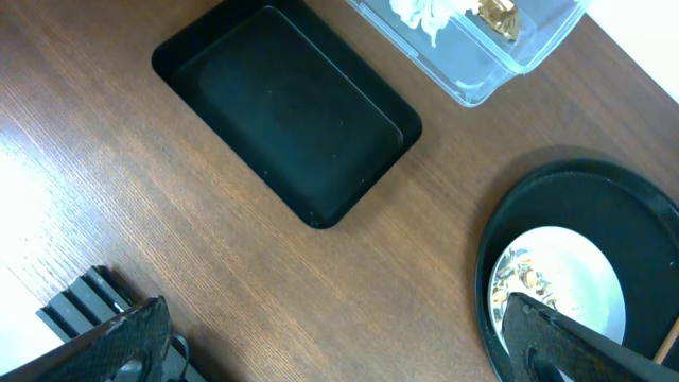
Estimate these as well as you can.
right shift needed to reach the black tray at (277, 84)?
no
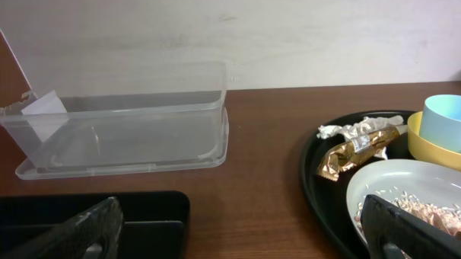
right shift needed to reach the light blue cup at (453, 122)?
yes
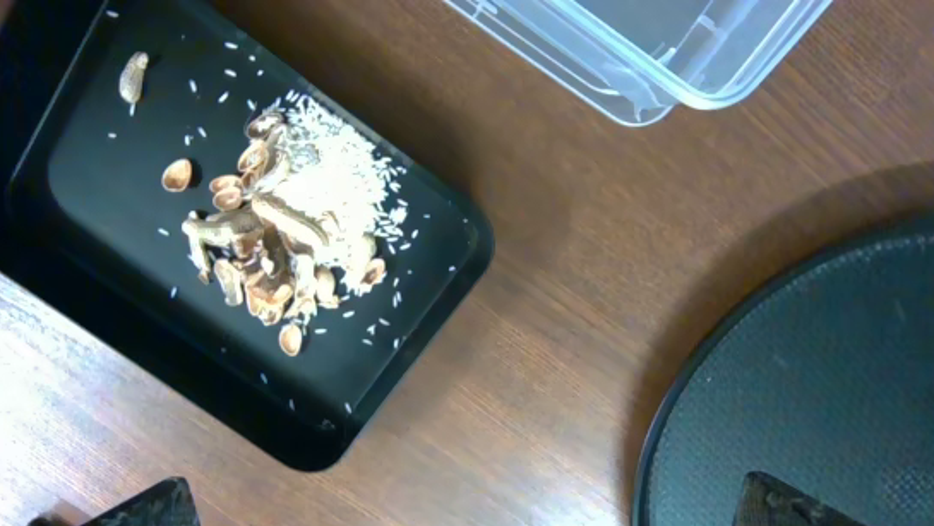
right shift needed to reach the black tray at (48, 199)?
no
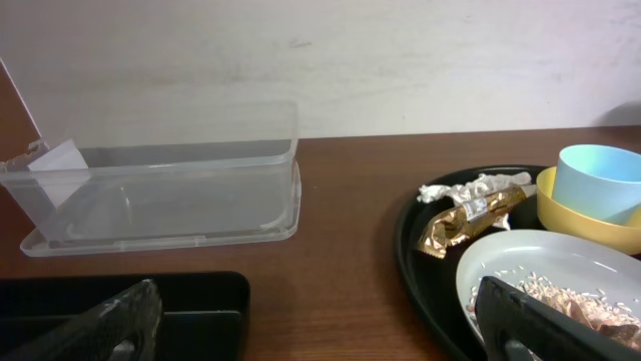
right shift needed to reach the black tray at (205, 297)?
no
